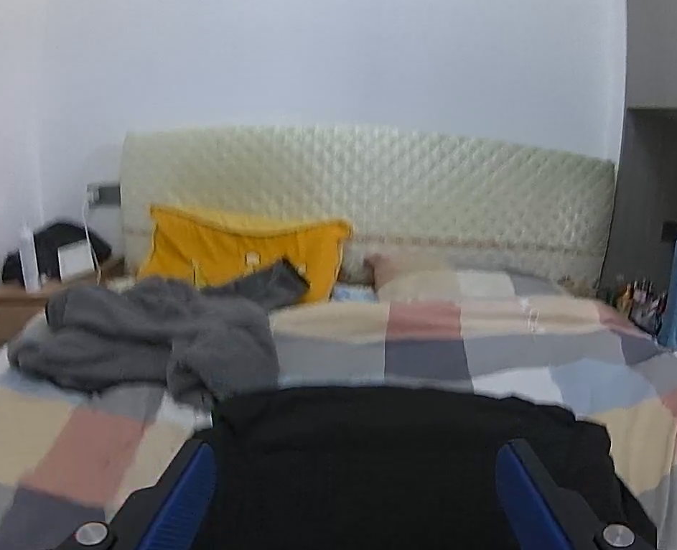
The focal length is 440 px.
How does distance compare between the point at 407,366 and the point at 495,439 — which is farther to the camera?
the point at 407,366

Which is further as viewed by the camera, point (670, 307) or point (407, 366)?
point (670, 307)

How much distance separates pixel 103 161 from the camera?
1.465 meters

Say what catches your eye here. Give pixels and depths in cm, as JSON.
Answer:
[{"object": "yellow pillow", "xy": [245, 250], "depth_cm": 130.4}, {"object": "crumpled grey garment", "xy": [143, 337], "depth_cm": 83.0}, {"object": "headboard", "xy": [365, 192], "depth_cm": 140.2}, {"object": "bed", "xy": [1, 472], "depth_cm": 48.6}, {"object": "folded black garment", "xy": [395, 500], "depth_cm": 35.4}]

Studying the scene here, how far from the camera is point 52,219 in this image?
5.011 feet

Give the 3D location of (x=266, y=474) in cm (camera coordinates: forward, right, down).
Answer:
(37.6, -6.8, 18.3)

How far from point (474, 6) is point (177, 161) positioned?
45.26 inches

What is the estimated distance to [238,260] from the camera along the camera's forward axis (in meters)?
1.291

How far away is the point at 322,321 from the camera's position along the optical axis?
3.304ft

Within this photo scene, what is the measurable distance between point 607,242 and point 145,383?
1.558 m

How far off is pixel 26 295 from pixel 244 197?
2.627ft

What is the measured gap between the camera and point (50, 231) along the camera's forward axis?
4.785ft

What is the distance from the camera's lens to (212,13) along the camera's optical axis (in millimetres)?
1325

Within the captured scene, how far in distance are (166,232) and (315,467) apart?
3.607 ft

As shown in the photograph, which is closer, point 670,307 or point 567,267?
point 670,307

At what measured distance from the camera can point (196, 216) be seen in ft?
4.317

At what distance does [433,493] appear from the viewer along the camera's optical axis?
359mm

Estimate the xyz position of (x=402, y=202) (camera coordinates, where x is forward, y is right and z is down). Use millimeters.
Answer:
(1406, 204, -237)
